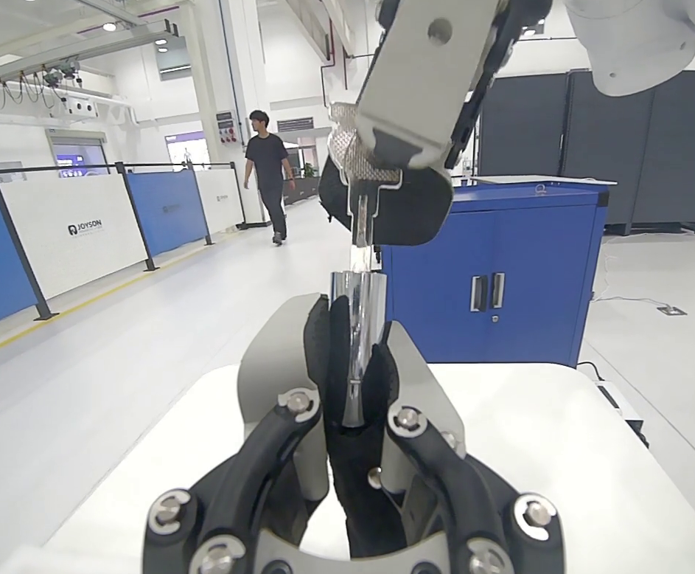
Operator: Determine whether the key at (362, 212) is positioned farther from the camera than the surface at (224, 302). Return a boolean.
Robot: false
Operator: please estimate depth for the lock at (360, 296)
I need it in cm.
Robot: about 10.8 cm
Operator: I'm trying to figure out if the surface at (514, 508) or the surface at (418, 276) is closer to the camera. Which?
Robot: the surface at (514, 508)
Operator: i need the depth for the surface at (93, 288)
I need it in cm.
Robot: about 363.9 cm
